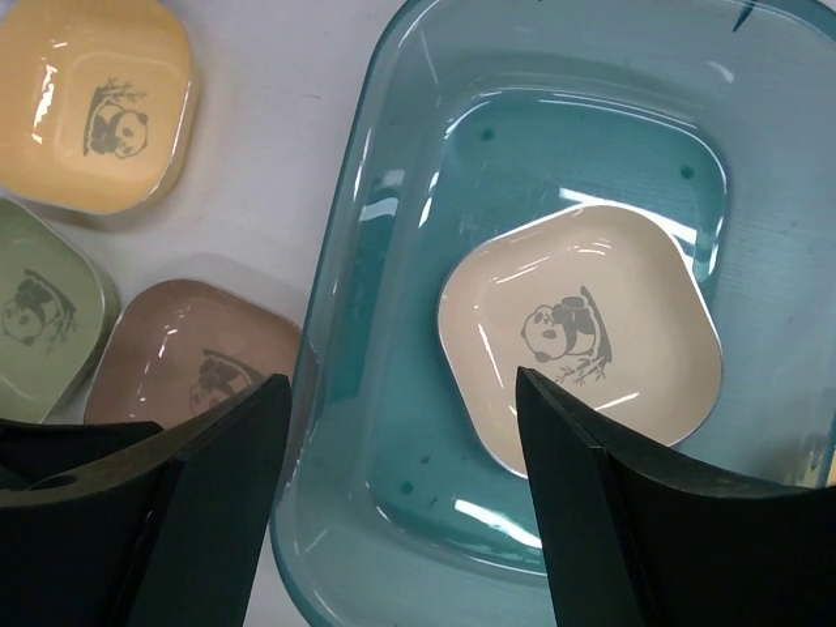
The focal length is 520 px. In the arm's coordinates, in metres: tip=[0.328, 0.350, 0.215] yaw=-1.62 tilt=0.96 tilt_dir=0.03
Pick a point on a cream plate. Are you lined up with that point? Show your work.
Cream plate: pixel (584, 297)
Where the gripper would land if it went straight down: (446, 371)
Offset right in the image ≈ 0.085 m
Offset up in the image ≈ 0.043 m
Image right, in the arm's axes = (cos(yaw), sin(yaw)) = (cos(-1.62), sin(-1.62)) = (-0.049, -0.999)
Image up, in the arm's axes = (-sin(yaw), cos(yaw)) = (0.999, -0.049)
Move = offset right × image right + offset up × image up = 0.085 × (-0.049, -0.999) + 0.043 × (0.999, -0.049) = (0.039, -0.087) m
Goal = tip + move = (0.328, 0.350) + (0.039, -0.087) = (0.367, 0.263) m
Distance to move = √(0.039² + (-0.087)²) = 0.095 m
Lined up (within 0.02 m)? 0.095 ≥ 0.02, so no
